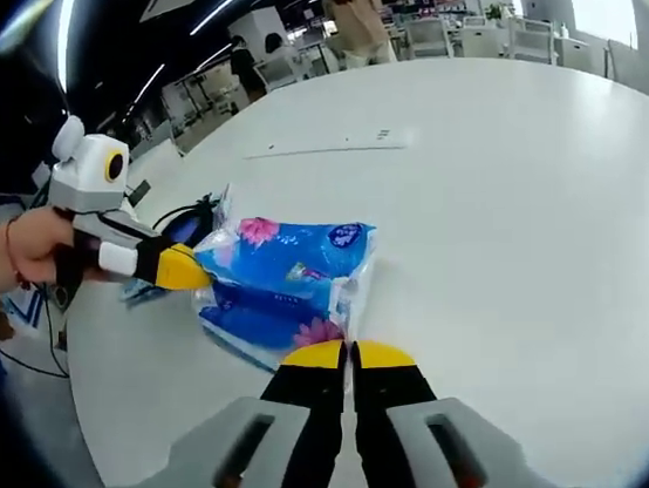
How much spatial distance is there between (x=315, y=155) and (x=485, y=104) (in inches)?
10.58

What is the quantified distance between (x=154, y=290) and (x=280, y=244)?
21.9 cm

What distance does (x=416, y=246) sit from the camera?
16.6 cm

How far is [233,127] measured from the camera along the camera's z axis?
2.202 ft

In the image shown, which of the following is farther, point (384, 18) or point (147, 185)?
point (384, 18)

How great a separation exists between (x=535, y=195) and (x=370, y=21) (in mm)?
2144

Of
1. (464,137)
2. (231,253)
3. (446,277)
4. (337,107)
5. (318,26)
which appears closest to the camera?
(446,277)

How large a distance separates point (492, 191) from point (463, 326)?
12.1 centimetres

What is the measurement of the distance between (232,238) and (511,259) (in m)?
0.199

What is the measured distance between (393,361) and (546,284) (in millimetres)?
114

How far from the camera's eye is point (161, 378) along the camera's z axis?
165 millimetres

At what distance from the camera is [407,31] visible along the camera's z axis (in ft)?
5.970

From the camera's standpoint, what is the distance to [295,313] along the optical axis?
0.130 m

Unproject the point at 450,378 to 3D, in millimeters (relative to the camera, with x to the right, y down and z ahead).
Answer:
(64, 72, 103)

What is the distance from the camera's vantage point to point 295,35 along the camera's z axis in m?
2.617

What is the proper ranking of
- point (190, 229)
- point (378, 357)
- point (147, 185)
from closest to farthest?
point (378, 357)
point (190, 229)
point (147, 185)

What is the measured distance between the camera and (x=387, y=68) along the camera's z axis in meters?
0.587

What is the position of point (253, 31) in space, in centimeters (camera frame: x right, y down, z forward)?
(-154.7, -419.9, 341.7)

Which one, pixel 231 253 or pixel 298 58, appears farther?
pixel 298 58

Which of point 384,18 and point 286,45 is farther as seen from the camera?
point 286,45

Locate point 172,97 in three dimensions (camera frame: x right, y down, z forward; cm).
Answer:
(-330.9, -298.6, 381.7)

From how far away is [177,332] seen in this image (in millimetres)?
196

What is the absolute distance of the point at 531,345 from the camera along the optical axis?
0.091 m
